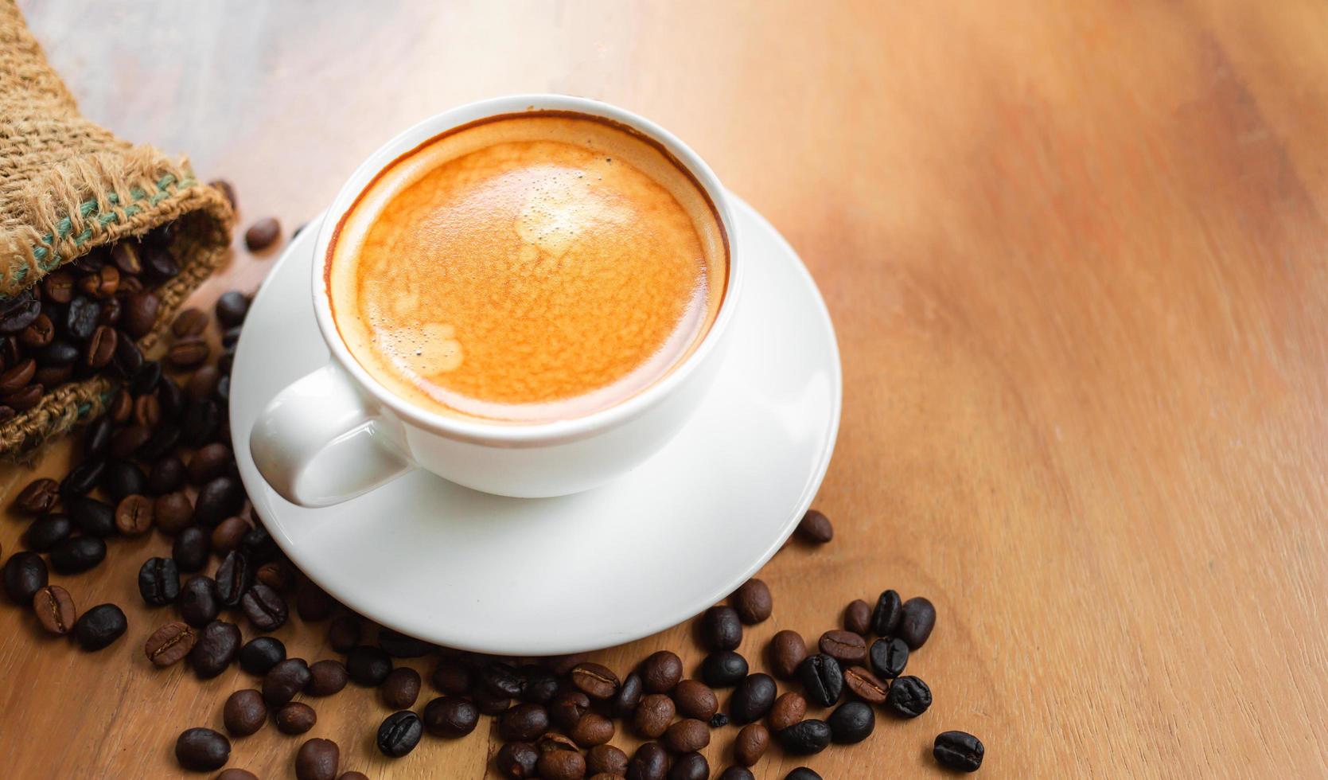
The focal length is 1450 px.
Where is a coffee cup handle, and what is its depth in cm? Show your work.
Position in the image: (323, 442)
Edges: (258, 418), (405, 472)
Span in the image = √((405 - 258)² + (472 - 418)²) = 157 px
Actual span ≈ 3.1 cm
Distance from the camera = focal length · actual span / span in the image = 1450 · 3.1 / 157 = 28.6 cm
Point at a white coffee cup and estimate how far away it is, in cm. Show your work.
Position in the image: (473, 454)
Edges: (262, 473), (740, 258)
Span in the image = √((740 - 262)² + (473 - 258)²) = 524 px
Actual span ≈ 10.5 cm
Distance from the camera = focal length · actual span / span in the image = 1450 · 10.5 / 524 = 29.1 cm
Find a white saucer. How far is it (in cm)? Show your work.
Position in the image: (571, 538)
Edges: (268, 528), (831, 448)
Span in the image = √((831 - 268)² + (528 - 448)²) = 569 px
Actual span ≈ 12.6 cm
Distance from the camera = focal length · actual span / span in the image = 1450 · 12.6 / 569 = 32.1 cm
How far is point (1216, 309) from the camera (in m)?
0.39
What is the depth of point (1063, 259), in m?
0.40
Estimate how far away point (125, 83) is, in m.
0.42
